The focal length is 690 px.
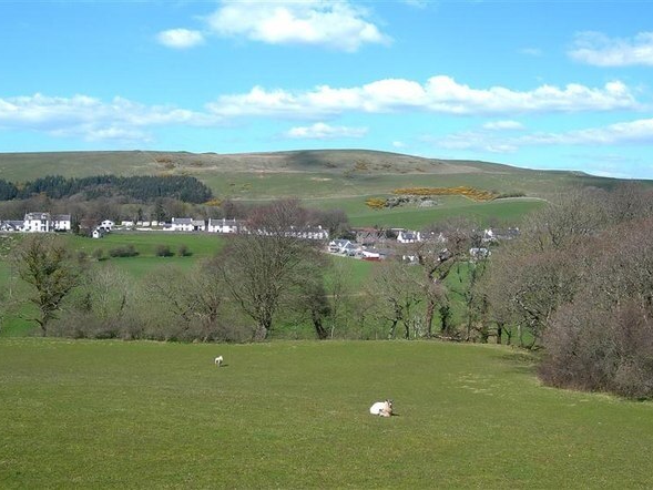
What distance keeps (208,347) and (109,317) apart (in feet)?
32.5

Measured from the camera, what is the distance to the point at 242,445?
18.3 metres

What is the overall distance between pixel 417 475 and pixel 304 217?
51438 mm

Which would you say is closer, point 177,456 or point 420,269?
point 177,456

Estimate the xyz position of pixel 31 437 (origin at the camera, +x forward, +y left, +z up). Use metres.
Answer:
(17.11, 7.36, -4.80)

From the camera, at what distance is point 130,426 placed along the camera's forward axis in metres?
19.1

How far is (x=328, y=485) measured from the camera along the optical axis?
1558 centimetres

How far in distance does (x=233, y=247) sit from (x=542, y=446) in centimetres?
4505

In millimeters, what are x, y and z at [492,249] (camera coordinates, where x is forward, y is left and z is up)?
(68067, -16456, -497)

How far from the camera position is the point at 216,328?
2280 inches

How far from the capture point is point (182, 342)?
185ft

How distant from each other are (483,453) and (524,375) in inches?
976

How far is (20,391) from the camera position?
76.3 ft

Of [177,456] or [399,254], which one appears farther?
[399,254]

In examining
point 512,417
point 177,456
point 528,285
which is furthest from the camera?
point 528,285

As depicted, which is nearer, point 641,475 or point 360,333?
point 641,475

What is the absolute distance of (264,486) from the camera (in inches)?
595

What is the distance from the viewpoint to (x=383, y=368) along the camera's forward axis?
45.2m

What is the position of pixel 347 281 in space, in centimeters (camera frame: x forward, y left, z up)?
(7007, -215, -368)

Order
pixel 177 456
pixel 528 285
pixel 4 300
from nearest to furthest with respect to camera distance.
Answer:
pixel 177 456 < pixel 528 285 < pixel 4 300

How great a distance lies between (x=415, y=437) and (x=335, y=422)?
9.25 ft

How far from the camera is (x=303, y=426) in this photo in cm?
2143

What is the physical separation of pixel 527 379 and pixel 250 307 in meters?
29.9
